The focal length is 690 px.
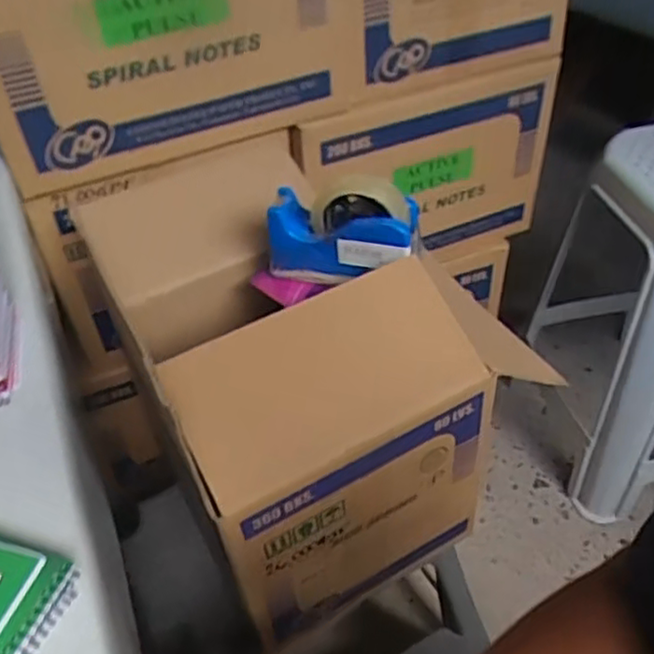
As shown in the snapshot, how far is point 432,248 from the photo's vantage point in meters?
1.093

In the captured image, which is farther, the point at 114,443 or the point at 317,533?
the point at 114,443

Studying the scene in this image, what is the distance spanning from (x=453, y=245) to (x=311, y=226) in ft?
1.426

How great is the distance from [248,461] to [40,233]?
17.44 inches

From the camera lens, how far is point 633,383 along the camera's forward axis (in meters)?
1.062

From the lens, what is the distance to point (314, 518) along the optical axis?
612 millimetres

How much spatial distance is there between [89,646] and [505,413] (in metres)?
1.153

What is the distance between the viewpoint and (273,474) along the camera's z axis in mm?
560

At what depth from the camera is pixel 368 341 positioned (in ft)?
2.012

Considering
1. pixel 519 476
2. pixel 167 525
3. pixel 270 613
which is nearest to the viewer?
pixel 270 613

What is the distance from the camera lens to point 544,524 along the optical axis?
4.137 ft

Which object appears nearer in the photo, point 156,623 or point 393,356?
point 393,356

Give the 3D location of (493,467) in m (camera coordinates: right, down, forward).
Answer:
(0.329, 0.277, 1.353)

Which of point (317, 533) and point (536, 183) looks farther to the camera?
point (536, 183)

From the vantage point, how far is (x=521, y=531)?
4.124ft

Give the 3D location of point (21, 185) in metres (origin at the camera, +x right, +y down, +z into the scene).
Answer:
(-0.341, -0.158, 0.768)

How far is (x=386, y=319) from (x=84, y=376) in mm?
520

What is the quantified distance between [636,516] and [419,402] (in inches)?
32.68

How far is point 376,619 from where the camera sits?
1.161m

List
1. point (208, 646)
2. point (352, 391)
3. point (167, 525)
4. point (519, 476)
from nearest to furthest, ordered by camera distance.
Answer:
point (352, 391), point (208, 646), point (167, 525), point (519, 476)

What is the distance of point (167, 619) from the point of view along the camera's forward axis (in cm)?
77.9

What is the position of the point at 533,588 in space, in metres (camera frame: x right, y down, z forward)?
(0.357, 0.452, 1.188)

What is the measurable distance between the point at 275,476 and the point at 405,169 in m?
0.542
